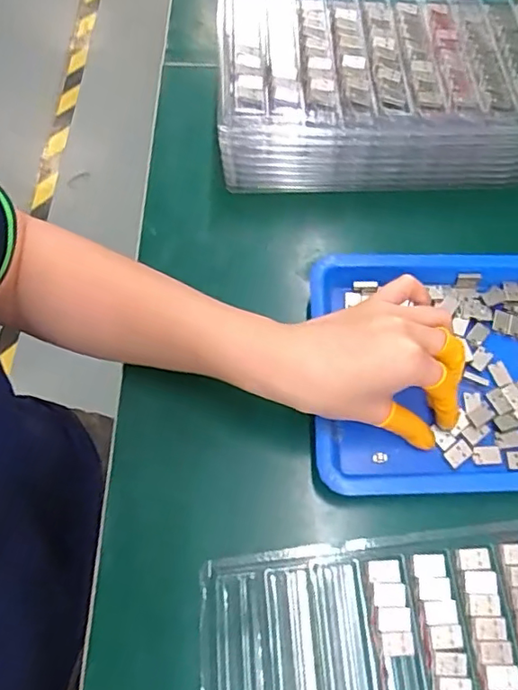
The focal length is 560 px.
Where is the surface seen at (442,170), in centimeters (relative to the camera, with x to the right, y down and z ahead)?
(15.5, -14.7, 44.2)

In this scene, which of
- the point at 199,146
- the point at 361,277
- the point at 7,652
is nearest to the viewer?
the point at 7,652

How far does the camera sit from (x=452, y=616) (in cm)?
32.1

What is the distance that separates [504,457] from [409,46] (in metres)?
0.335

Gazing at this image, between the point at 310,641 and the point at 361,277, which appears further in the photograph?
the point at 361,277

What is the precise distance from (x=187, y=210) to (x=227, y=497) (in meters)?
0.231

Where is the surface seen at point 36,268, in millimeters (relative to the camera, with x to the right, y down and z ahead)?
(-143, -52, 381)

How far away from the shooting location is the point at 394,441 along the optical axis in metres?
0.366

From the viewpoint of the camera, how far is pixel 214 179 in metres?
0.483

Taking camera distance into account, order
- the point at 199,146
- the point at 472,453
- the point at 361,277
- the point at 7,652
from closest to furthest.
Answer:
the point at 7,652 < the point at 472,453 < the point at 361,277 < the point at 199,146

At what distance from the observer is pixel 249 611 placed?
0.333 m

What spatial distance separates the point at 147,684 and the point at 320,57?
45.2cm

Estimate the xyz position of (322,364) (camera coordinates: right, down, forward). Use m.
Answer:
(0.037, 0.010, 0.314)

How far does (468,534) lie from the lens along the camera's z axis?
34.4 centimetres

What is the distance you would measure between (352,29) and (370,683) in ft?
1.573

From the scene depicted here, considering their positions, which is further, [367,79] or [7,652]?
[367,79]

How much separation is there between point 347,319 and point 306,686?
8.21 inches

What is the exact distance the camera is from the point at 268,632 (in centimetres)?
33.0

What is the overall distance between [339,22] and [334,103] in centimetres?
10.2

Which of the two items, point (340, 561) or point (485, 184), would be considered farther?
point (485, 184)

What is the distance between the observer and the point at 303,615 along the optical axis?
0.332m

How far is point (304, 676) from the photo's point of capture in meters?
0.322

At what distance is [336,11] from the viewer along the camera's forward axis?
472 mm
